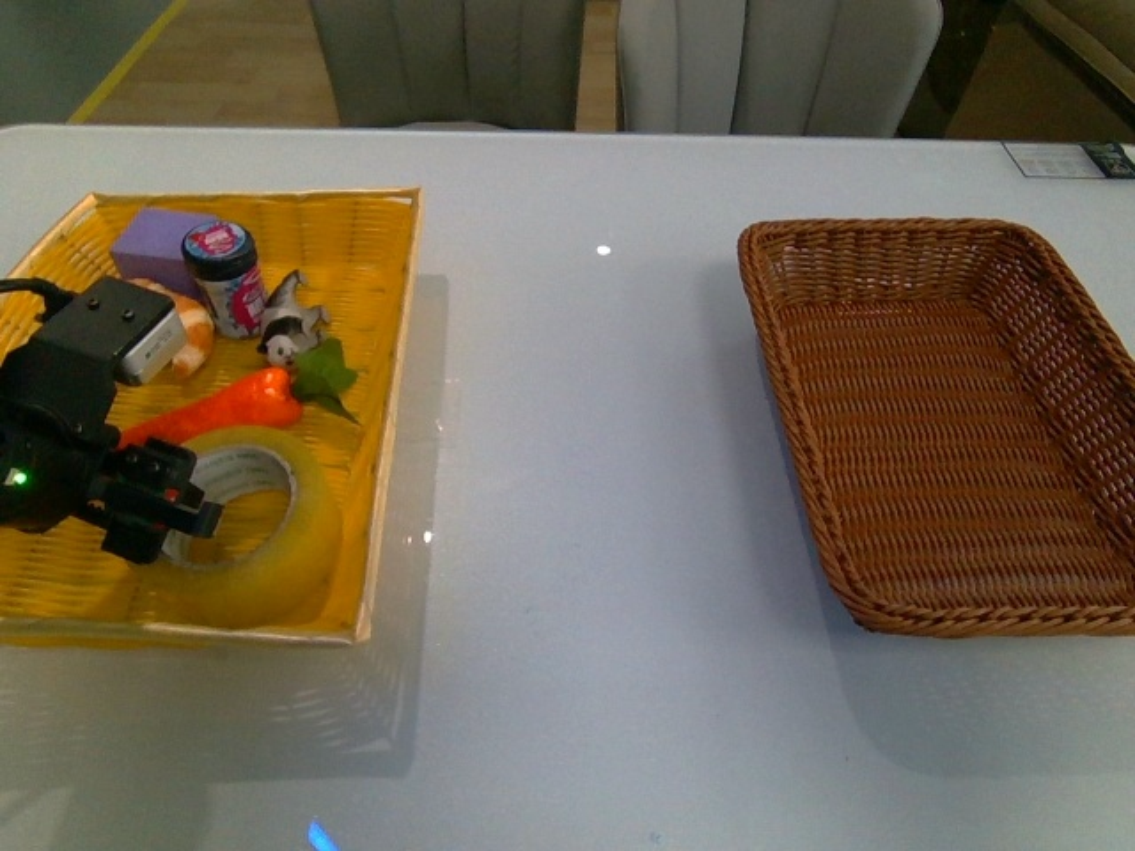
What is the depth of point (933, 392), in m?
0.522
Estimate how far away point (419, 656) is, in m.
0.418
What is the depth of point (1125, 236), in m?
0.746
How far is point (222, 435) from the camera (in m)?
0.430
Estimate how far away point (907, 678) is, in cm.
40.5
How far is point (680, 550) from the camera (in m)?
0.460
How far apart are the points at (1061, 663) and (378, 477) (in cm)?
41.4
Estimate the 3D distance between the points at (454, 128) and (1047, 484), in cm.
140.7
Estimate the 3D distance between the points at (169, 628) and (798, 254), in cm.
51.9
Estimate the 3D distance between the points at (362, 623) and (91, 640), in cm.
18.2
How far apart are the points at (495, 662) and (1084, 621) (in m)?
0.311
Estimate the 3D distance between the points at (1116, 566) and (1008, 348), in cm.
19.3
